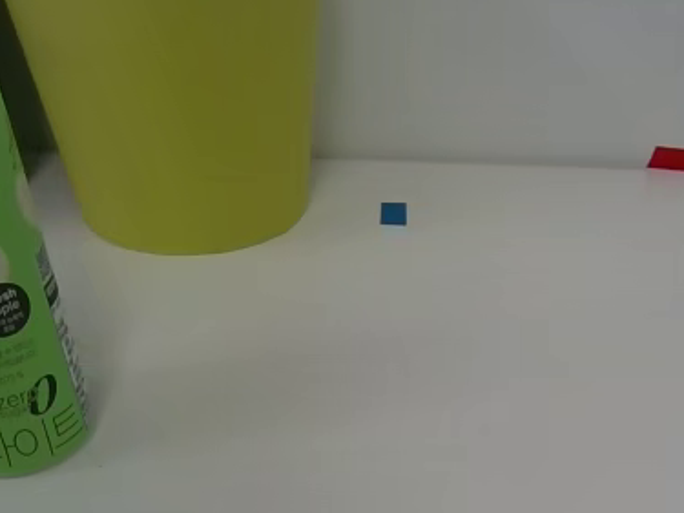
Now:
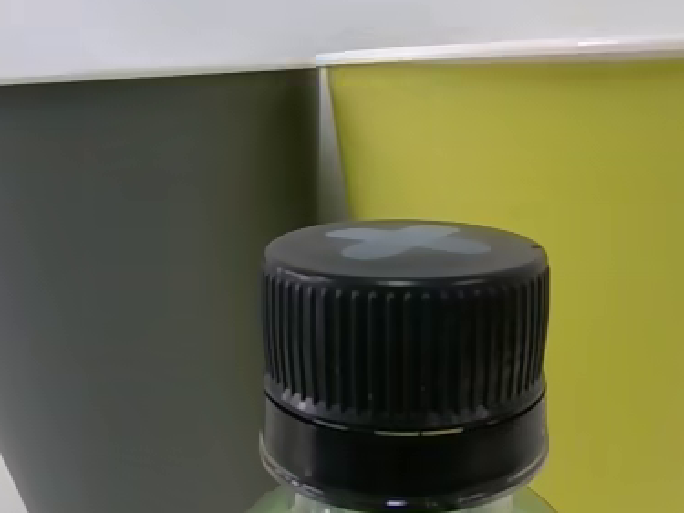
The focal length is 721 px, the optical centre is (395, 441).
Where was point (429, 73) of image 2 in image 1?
out of view
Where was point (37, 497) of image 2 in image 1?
out of view
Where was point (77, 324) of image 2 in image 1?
out of view
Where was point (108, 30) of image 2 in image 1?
out of view
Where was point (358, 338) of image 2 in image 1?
out of view
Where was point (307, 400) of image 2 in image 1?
out of view
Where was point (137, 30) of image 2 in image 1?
out of view
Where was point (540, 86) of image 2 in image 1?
out of view
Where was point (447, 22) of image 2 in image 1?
out of view
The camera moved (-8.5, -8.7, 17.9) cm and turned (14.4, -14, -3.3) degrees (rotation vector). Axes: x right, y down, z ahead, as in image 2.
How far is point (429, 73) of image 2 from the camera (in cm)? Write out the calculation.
Same point in image 1: out of view, so can't triangulate
Estimated depth ≈ 20.7 cm
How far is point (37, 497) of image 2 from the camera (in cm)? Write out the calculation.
Same point in image 1: out of view, so can't triangulate
Estimated depth ≈ 34.4 cm
